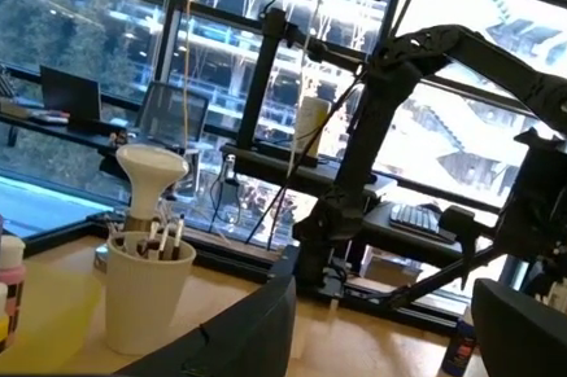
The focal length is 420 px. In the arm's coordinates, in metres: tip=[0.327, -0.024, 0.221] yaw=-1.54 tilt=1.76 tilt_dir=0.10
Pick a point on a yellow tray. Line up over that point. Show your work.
Yellow tray: pixel (61, 294)
Where the gripper would land: below the image
Error right in the image ~ -0.240 m
Error up in the image ~ 0.273 m
Image right, in the arm's axes = (cos(yaw), sin(yaw)) = (cos(-1.54), sin(-1.54)) = (0.031, -1.000)
Image up, in the arm's axes = (-sin(yaw), cos(yaw)) = (1.000, 0.031)
Move = error right * image right + error up * image up = -0.240 * (0.031, -1.000) + 0.273 * (1.000, 0.031) = (0.266, 0.248) m
Goal = tip + move = (0.327, -0.024) + (0.266, 0.248) = (0.593, 0.224) m
Length of the move = sqrt(0.266**2 + 0.248**2) = 0.364 m
Lined up to begin with (within 0.02 m)? 0.364 >= 0.02, so no
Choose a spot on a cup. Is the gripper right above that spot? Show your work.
Cup: pixel (145, 281)
Where the gripper would land: below the image
Error right in the image ~ -0.167 m
Error up in the image ~ 0.275 m
Image right, in the arm's axes = (cos(yaw), sin(yaw)) = (cos(-1.54), sin(-1.54)) = (0.031, -1.000)
Image up, in the arm's axes = (-sin(yaw), cos(yaw)) = (1.000, 0.031)
Move = error right * image right + error up * image up = -0.167 * (0.031, -1.000) + 0.275 * (1.000, 0.031) = (0.270, 0.176) m
Goal = tip + move = (0.327, -0.024) + (0.270, 0.176) = (0.597, 0.152) m
Length of the move = sqrt(0.270**2 + 0.176**2) = 0.322 m
Lined up (within 0.02 m)? 0.322 >= 0.02, so no
